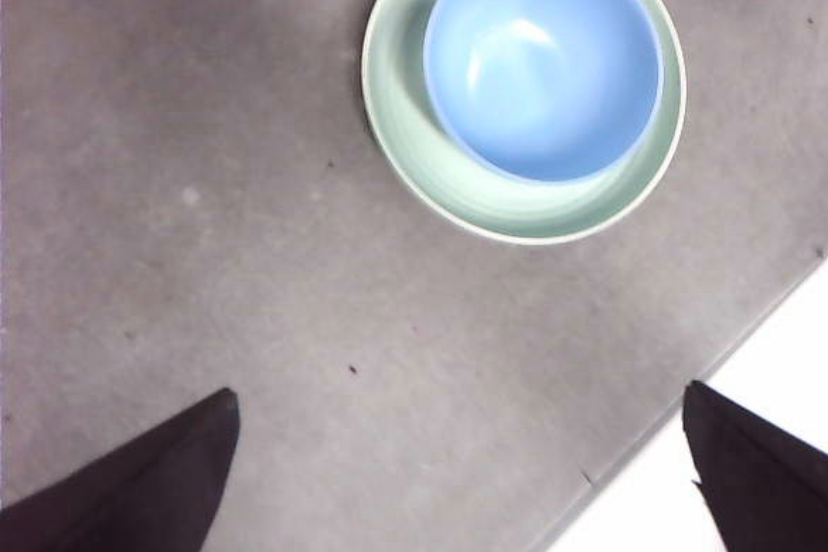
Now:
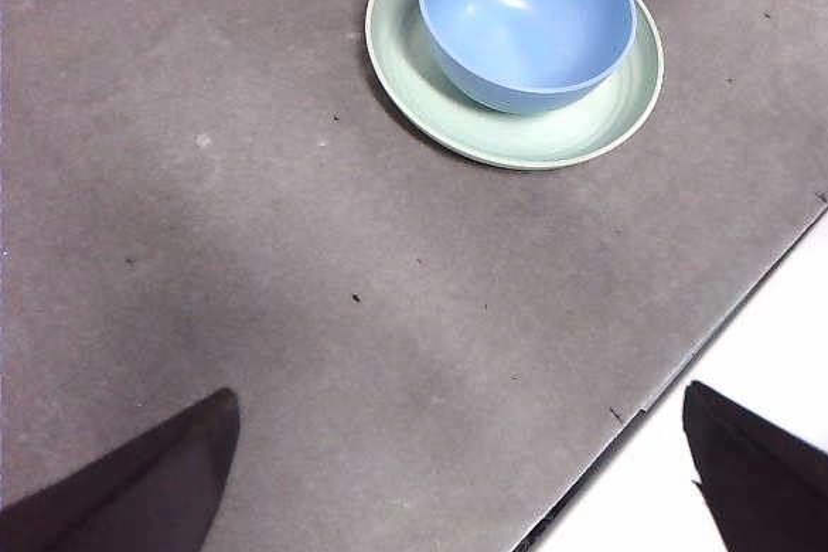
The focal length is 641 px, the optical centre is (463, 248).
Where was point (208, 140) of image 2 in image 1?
[196, 196]
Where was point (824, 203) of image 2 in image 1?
[819, 257]
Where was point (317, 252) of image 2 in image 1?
[314, 323]
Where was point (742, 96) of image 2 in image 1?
[761, 131]
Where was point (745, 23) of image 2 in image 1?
[782, 33]
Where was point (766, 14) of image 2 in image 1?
[808, 19]
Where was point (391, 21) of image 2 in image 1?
[390, 48]
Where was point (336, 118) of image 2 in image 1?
[330, 164]
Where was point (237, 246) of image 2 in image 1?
[234, 318]
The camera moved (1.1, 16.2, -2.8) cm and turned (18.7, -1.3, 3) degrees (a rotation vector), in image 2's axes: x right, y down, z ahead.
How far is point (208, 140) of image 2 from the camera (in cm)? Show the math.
Same point in image 1: (196, 196)
Lens distortion: small
Without the rotation = (196, 196) rotated by (-18.7, 1.3, -3) degrees = (208, 422)
Parallax in y = 422 - 140 = 282 px
Pixels from centre = 422 - 248 = 174 px
Depth = (focal length · move down - pixels from centre · move ahead) / parallax = (641 · 16.2 - 174 · (-2.8)) / 282 = (10384.2 - (-487.2)) / 282 = 10871.4 / 282 = 38.6 cm
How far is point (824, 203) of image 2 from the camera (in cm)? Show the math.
Same point in image 1: (819, 257)
Lens distortion: small
Without the rotation = (819, 257) rotated by (-18.7, 1.3, -3) degrees = (865, 455)
Parallax in y = 455 - 203 = 252 px
Pixels from centre = 455 - 248 = 207 px
Depth = (focal length · move down - pixels from centre · move ahead) / parallax = (641 · 16.2 - 207 · (-2.8)) / 252 = (10384.2 - (-579.6)) / 252 = 10963.8 / 252 = 43.5 cm
